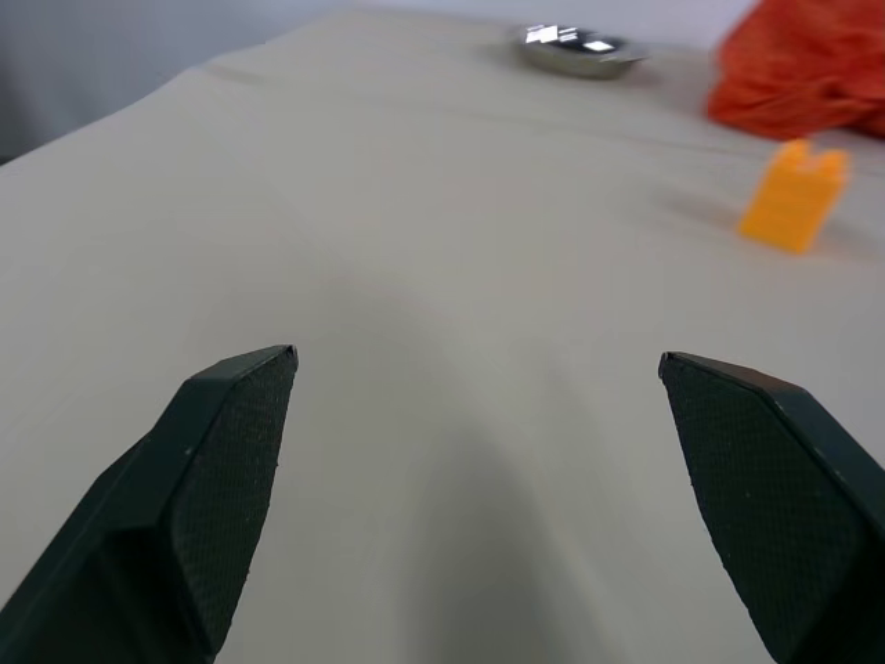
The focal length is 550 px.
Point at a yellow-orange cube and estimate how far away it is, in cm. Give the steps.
Position in the image: (793, 197)
Endpoints: (771, 245), (818, 151)
Size in pixels = √((818 − 771)² + (245 − 151)²) = 105 px
Physical size ≈ 4.9 cm
Depth = focal length × physical size ÷ size in pixels = 550 × 4.9 ÷ 105 = 25.7 cm
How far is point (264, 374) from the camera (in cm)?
8.8
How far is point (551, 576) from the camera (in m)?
0.119
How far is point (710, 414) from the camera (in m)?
0.087
